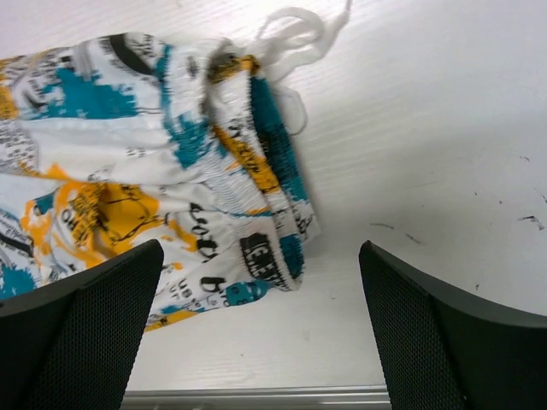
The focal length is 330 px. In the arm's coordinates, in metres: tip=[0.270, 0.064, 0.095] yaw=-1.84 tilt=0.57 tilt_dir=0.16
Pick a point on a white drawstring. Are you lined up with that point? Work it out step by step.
White drawstring: at (295, 34)
Spot straight below the gripper: (292, 198)
Error right in the image ~ -0.004 m
Error up in the image ~ 0.096 m
Image right, in the arm's axes = (cos(yaw), sin(yaw)) = (cos(-1.84), sin(-1.84)) = (-0.266, -0.964)
Image up, in the arm's axes = (-sin(yaw), cos(yaw)) = (0.964, -0.266)
Move = error right * image right + error up * image up = -0.004 * (-0.266, -0.964) + 0.096 * (0.964, -0.266) = (0.094, -0.022) m
New position = tip + move = (0.270, 0.064) + (0.094, -0.022) = (0.364, 0.042) m
Distance to move = sqrt(0.094**2 + (-0.022)**2) = 0.097 m
Lined up (within 0.02 m)? 0.097 >= 0.02, so no
